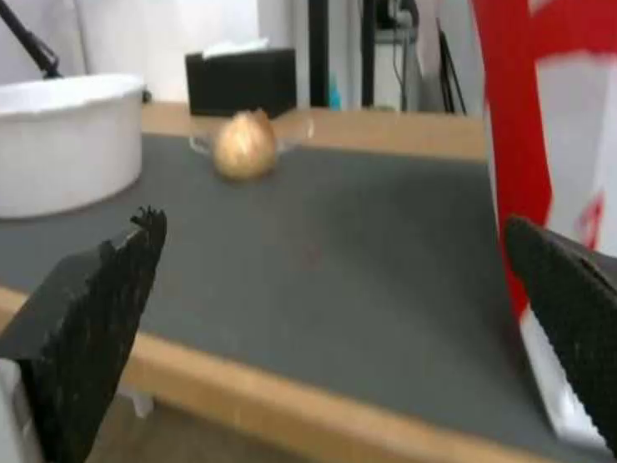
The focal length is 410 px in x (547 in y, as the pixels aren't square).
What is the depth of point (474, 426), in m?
0.225
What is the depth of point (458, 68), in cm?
282.1
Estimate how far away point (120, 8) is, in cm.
104.3
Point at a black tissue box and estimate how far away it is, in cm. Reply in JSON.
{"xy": [233, 83], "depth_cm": 82.8}
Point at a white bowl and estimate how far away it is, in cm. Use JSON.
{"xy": [39, 148], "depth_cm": 42.3}
